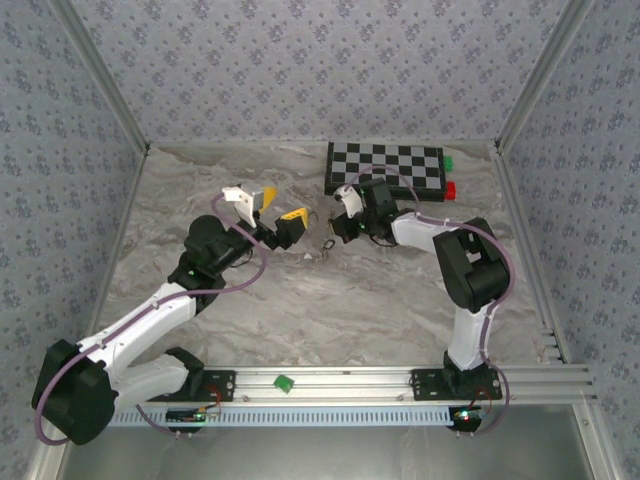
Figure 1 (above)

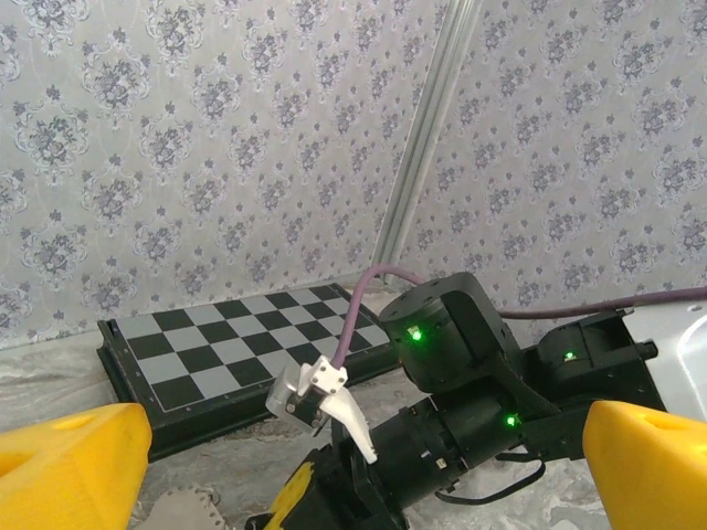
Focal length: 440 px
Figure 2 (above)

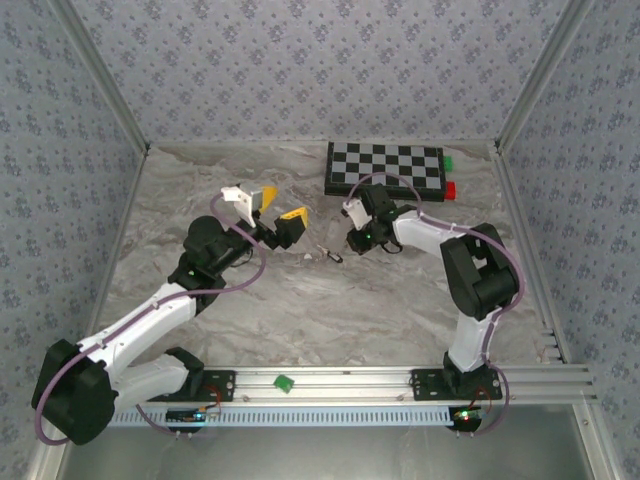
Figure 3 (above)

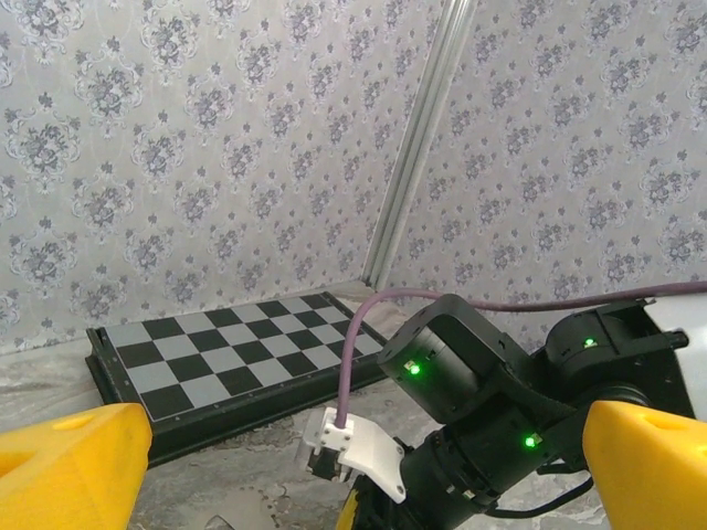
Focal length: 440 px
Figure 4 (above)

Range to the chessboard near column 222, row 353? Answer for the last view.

0.514 metres.

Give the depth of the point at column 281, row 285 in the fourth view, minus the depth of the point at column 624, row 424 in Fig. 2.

0.708 metres.

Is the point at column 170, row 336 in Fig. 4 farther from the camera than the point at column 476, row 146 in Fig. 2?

No.

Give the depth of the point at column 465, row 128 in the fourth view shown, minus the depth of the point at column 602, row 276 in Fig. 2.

0.119 metres.

